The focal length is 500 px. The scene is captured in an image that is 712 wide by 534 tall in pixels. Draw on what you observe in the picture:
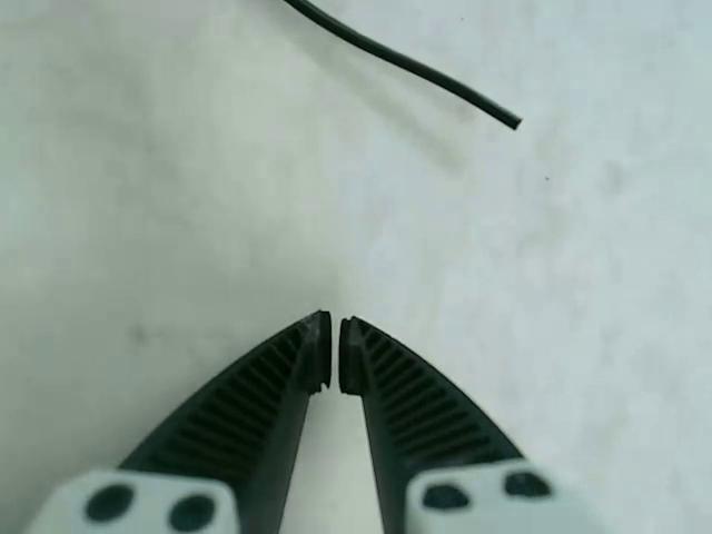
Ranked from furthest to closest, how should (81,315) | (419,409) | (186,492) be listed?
(81,315) → (419,409) → (186,492)

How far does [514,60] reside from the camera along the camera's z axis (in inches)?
5.97

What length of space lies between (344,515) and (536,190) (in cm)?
10.6

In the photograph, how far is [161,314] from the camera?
0.143 metres

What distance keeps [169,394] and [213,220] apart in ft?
0.165

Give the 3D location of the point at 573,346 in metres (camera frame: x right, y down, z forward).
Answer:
(0.059, 0.022, 0.142)

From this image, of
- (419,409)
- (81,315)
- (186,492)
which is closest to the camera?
(186,492)

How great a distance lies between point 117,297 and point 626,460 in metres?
0.149

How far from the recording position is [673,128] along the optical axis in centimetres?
15.1

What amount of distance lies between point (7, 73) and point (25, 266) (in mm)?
59

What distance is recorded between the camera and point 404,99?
150 millimetres

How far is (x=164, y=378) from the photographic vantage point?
14.1 cm

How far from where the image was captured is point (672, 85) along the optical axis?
152mm

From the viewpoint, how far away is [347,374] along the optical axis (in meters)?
0.122

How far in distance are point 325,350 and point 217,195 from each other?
57 millimetres

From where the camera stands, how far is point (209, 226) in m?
0.146

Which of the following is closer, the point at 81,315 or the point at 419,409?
the point at 419,409

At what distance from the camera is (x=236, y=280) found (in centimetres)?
14.4

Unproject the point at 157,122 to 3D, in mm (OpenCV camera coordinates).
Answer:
(-62, -43, 149)

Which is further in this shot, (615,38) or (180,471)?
(615,38)

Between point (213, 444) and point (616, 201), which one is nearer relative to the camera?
point (213, 444)

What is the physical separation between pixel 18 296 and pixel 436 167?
12.4cm

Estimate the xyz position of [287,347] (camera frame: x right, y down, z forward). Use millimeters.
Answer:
(-19, 19, 120)
